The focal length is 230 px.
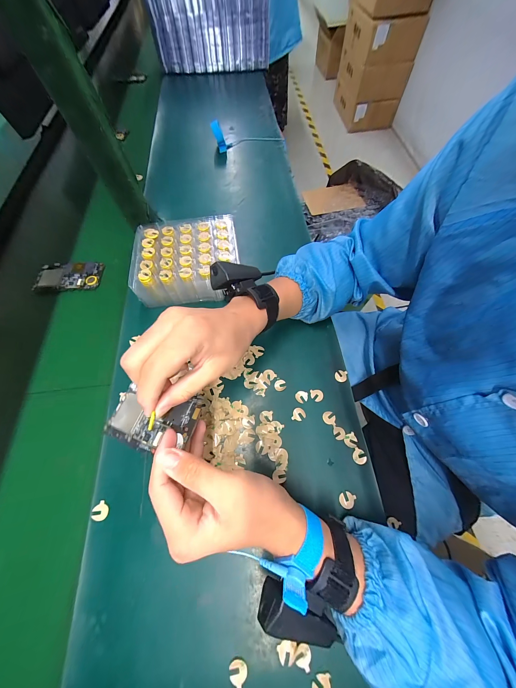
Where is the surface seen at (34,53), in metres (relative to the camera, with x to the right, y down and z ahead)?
(-0.238, -0.309, 0.243)

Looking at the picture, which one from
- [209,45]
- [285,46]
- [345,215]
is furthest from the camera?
[285,46]

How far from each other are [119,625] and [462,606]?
1.104 ft

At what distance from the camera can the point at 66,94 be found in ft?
0.907

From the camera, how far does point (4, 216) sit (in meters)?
0.693

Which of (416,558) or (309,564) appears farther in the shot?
(416,558)

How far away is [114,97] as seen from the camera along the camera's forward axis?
0.882 metres

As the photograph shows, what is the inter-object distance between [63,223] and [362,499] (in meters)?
1.138

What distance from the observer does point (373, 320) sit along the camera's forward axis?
1.730ft

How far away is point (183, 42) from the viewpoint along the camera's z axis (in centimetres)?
74.9

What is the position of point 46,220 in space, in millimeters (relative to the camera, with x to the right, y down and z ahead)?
(-705, -410, 762)

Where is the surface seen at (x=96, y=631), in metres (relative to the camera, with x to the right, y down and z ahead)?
(-0.166, 0.297, 0.236)

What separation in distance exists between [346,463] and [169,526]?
0.221 metres

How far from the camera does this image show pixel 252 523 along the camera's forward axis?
186 millimetres

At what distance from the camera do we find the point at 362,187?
703 millimetres

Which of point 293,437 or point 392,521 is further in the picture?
point 392,521

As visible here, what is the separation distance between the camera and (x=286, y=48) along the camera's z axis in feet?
4.860

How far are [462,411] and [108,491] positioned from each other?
0.427 m

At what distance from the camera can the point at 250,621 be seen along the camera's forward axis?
0.789 ft

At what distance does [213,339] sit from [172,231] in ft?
0.964

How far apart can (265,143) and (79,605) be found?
92.4 centimetres

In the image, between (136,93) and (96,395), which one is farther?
(136,93)

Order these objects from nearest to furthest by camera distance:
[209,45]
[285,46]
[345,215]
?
[345,215] < [209,45] < [285,46]
